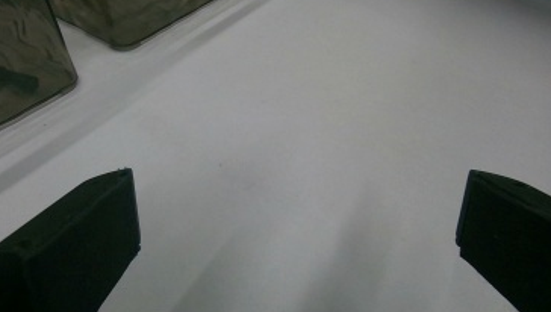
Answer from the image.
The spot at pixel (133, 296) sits 4 inches from the camera.
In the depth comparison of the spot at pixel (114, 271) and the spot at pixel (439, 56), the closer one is the spot at pixel (114, 271).
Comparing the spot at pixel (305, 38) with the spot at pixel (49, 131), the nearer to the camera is the spot at pixel (49, 131).
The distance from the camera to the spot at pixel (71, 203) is 3 inches.
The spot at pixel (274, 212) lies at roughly 6 inches from the camera.
